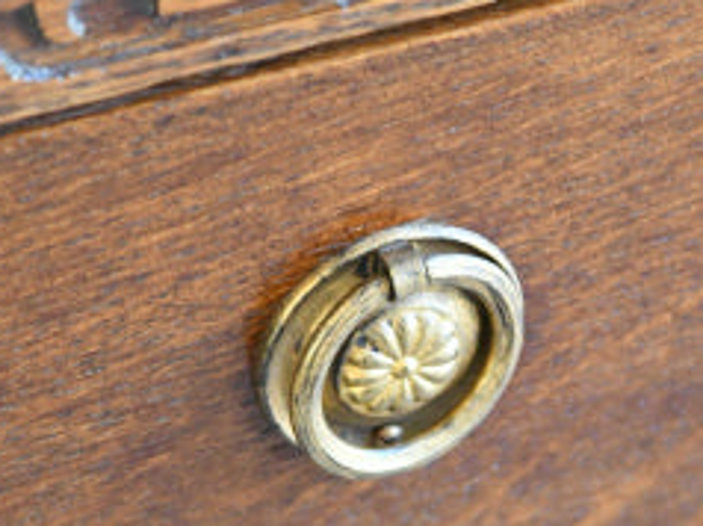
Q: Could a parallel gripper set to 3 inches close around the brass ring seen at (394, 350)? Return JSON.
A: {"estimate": true}
